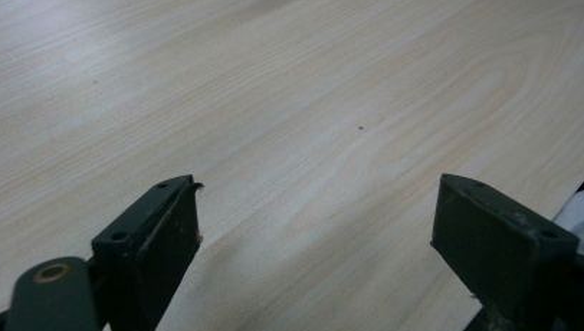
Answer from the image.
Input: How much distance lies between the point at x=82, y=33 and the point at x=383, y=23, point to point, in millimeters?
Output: Roughly 173 millimeters.
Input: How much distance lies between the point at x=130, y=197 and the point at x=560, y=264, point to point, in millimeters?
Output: Roughly 138 millimeters.
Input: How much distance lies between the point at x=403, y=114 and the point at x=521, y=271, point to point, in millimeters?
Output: Roughly 108 millimeters.
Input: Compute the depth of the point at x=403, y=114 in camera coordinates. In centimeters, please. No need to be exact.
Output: Its depth is about 16 centimeters.
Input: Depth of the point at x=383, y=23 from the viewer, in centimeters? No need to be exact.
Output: It's 19 centimeters away.
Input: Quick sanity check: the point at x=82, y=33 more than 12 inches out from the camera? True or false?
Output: false
